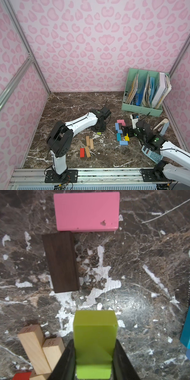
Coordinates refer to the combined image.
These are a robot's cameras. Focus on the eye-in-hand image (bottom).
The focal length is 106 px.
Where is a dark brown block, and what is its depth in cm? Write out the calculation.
Position in the image: (60, 262)
Opposite edges: (47, 264), (76, 260)
Apparent size = √((76 − 47)² + (264 − 260)²) = 29 px
Real size ≈ 3.0 cm
Distance from the camera = focal length × real size ÷ apparent size = 106 × 3.0 ÷ 29 = 11.0 cm
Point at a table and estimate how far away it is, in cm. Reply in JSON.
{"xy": [151, 258], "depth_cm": 12.9}
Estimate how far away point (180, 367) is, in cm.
18.7
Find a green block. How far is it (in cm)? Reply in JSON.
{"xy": [94, 329], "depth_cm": 7.2}
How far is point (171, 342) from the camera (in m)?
0.169
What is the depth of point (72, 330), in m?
0.159
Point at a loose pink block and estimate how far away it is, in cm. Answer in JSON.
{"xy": [87, 211], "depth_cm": 10.0}
